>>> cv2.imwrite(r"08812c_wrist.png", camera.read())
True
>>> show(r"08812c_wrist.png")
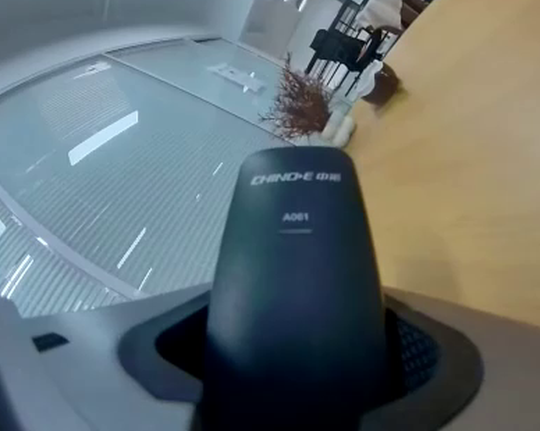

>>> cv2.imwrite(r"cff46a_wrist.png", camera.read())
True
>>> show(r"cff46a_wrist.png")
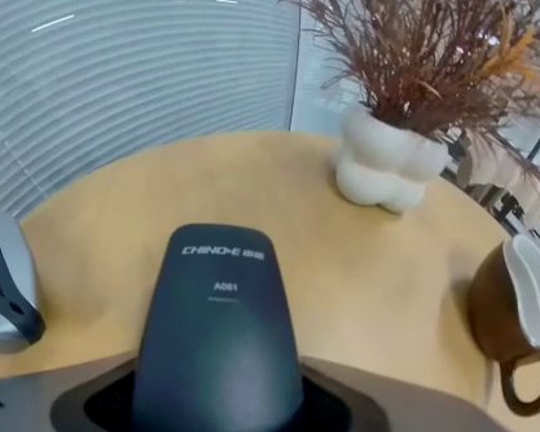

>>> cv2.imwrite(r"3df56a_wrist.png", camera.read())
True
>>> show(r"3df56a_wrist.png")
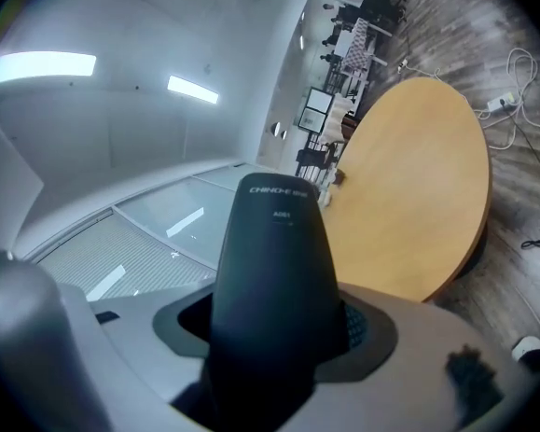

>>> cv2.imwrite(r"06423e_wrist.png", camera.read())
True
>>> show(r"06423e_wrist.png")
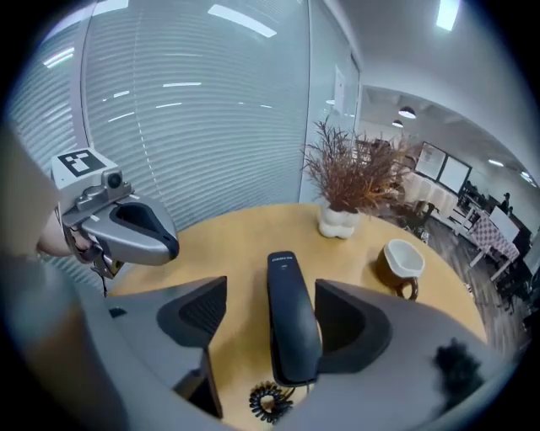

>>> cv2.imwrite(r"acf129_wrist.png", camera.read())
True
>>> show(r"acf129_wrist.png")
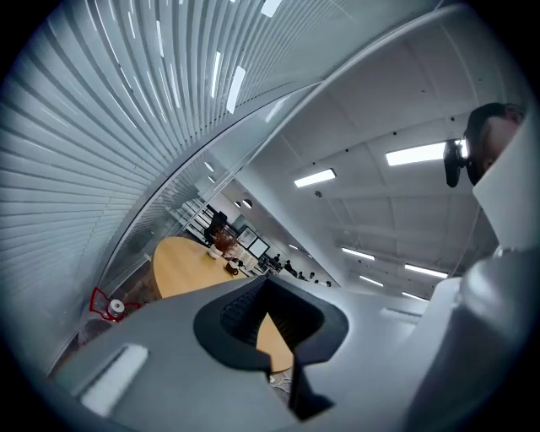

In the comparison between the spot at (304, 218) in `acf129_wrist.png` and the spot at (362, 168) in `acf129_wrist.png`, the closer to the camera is the spot at (362, 168) in `acf129_wrist.png`.
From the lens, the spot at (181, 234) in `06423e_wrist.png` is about 31 centimetres away.
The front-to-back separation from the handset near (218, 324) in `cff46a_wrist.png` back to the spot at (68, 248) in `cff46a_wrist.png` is 6 centimetres.
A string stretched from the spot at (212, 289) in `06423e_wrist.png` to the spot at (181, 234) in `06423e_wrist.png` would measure 33 centimetres.
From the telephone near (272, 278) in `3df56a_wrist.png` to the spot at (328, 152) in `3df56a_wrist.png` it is 334 centimetres.
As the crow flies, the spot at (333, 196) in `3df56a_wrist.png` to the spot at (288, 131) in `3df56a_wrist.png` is 451 centimetres.
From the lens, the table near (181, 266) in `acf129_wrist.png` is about 48 centimetres away.
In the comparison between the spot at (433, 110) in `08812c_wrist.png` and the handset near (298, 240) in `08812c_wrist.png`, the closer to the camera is the handset near (298, 240) in `08812c_wrist.png`.
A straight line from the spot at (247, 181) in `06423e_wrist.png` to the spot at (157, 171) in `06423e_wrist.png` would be 39 centimetres long.
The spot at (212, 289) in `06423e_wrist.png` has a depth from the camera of 7 centimetres.
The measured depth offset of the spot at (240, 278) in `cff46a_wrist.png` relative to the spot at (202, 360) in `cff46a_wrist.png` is 3 centimetres.
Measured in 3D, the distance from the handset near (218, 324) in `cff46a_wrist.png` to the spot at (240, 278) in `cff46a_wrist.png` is 2 centimetres.
